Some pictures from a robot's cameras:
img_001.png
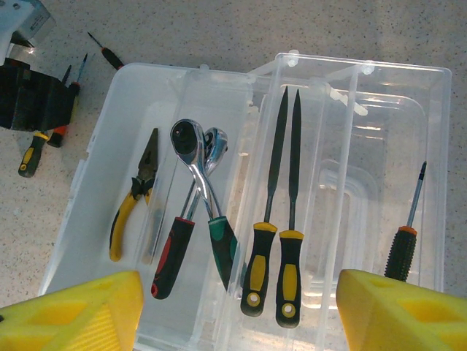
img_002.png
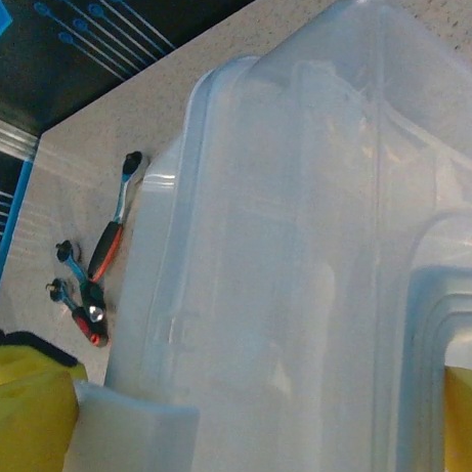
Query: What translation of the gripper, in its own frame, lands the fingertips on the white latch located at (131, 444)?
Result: 2.5 cm to the left, 0.3 cm down, 1.2 cm back
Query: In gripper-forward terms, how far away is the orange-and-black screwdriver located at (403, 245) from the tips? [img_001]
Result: about 7.9 cm
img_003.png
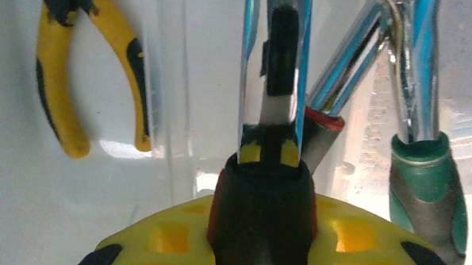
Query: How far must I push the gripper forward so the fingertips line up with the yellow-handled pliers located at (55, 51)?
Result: about 7.5 cm
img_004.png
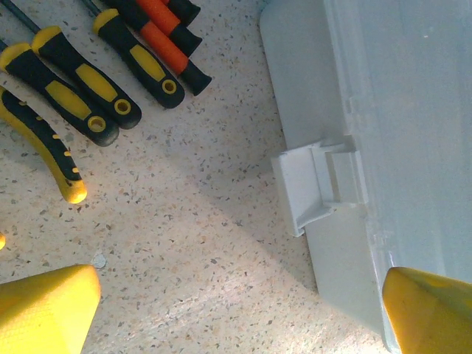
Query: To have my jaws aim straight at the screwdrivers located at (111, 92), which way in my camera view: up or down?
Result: up
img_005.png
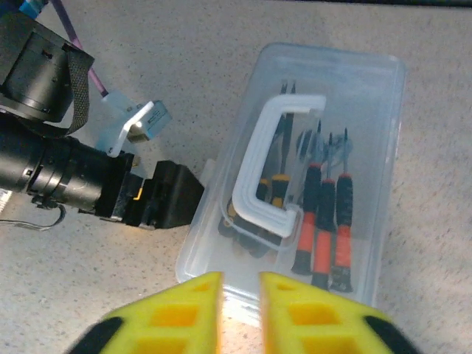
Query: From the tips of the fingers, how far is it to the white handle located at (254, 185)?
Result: about 14.8 cm
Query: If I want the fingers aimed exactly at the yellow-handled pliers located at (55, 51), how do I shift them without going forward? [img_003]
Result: 9.9 cm to the left, 2.4 cm up
